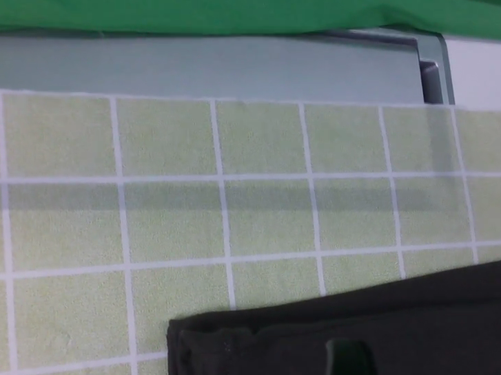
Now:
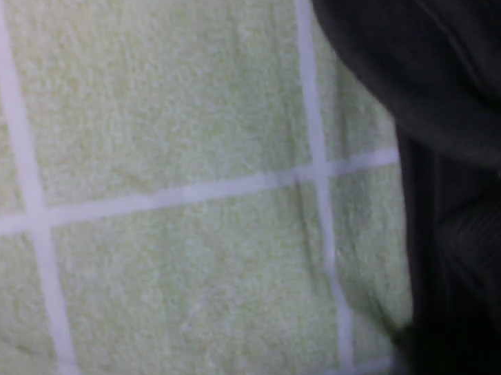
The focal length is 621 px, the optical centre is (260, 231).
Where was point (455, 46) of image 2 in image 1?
out of view
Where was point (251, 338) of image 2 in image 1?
out of view
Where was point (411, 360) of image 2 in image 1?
on the gripper
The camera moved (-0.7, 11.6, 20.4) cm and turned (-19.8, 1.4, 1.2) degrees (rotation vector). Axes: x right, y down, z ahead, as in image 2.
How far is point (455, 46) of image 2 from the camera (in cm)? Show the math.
Match in image 1: out of view, so can't triangulate
Estimated depth ≈ 10.8 cm
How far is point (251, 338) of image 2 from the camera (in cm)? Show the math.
Match in image 1: out of view, so can't triangulate
Estimated depth ≈ 10.5 cm
